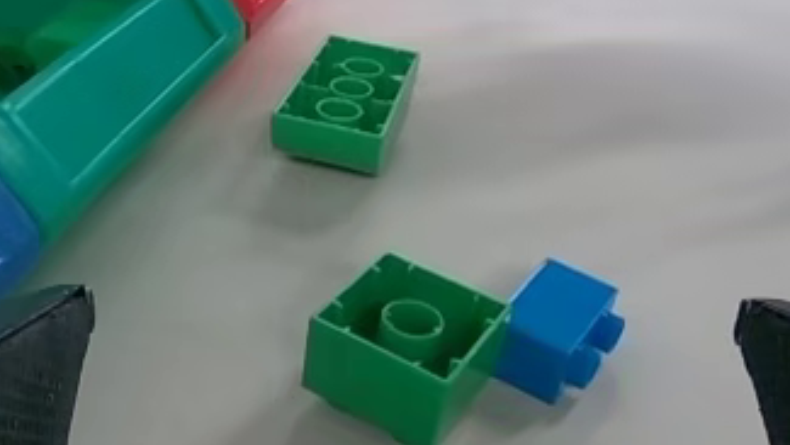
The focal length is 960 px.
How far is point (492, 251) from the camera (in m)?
0.260
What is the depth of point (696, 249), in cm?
27.2
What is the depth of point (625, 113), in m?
0.338
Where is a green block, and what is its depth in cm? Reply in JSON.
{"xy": [407, 344], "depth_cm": 19.5}
